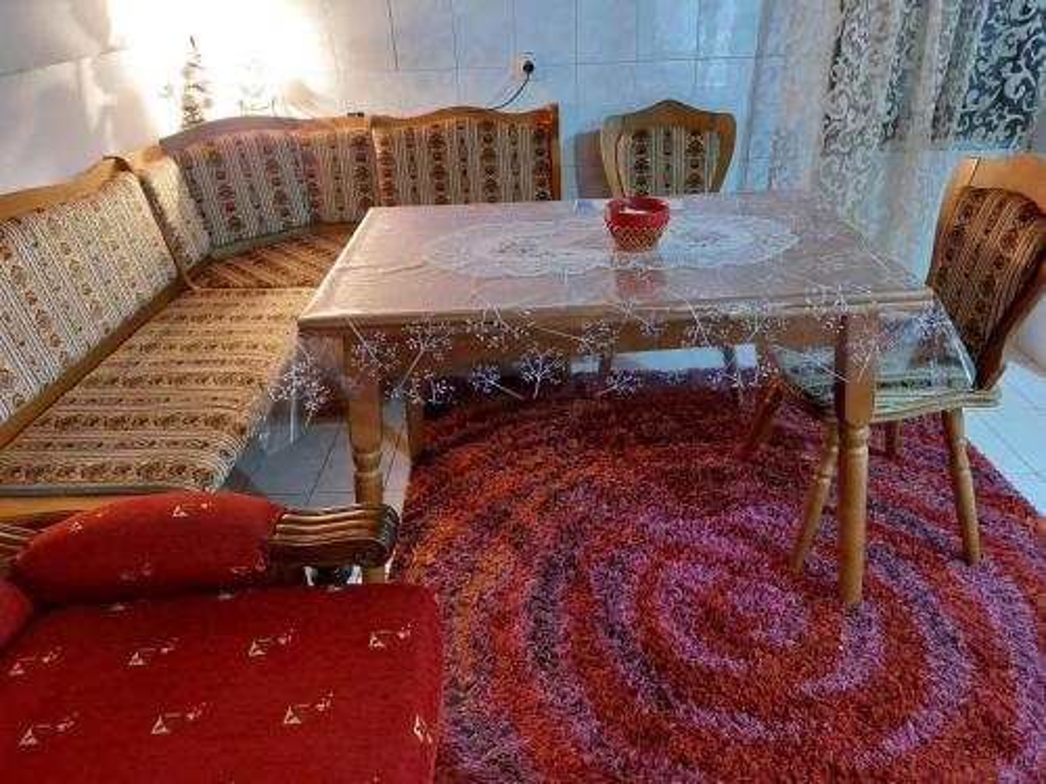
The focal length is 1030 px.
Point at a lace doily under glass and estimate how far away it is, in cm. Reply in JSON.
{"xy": [601, 251], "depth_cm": 204.5}
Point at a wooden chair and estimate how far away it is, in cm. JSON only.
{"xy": [668, 164], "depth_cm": 314.6}
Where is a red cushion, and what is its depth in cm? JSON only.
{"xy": [149, 548], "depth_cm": 159.9}
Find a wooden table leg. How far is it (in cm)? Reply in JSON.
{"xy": [854, 444], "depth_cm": 198.2}
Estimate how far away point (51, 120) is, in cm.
247.1
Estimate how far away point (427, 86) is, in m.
3.23
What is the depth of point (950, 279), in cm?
216.4
